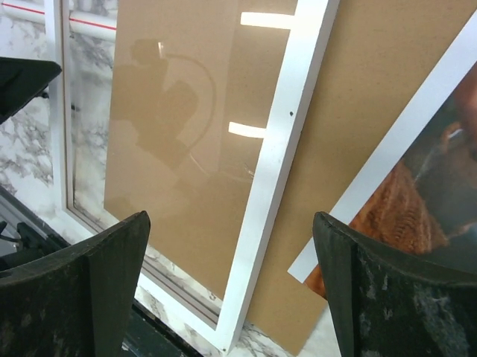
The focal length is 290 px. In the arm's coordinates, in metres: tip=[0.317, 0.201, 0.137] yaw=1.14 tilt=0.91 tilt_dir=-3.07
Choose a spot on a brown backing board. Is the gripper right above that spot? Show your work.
Brown backing board: at (384, 46)
Going straight down, the gripper lands at: (299, 192)
Offset right in the image ~ 0.061 m
Offset up in the image ~ 0.097 m
Image right, in the arm's axes = (cos(yaw), sin(yaw)) = (cos(1.14), sin(1.14)) = (0.418, 0.909)
Image up, in the arm's axes = (-sin(yaw), cos(yaw)) = (-0.909, 0.418)
Move = offset right * image right + offset up * image up = 0.061 * (0.418, 0.909) + 0.097 * (-0.909, 0.418) = (-0.063, 0.096) m
Goal = tip + move = (0.317, 0.201) + (-0.063, 0.096) = (0.254, 0.297) m
Distance to move = sqrt((-0.063)**2 + 0.096**2) = 0.115 m
Lined up (within 0.02 m)? 0.115 >= 0.02, so no
